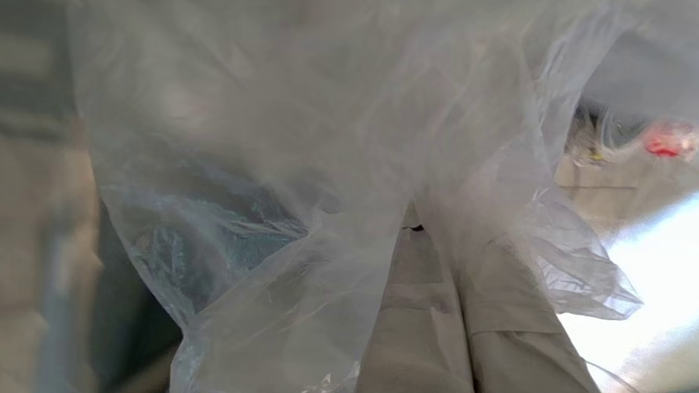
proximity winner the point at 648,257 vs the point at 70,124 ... the point at 70,124
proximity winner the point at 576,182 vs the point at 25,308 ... the point at 25,308
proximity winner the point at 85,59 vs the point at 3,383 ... the point at 85,59
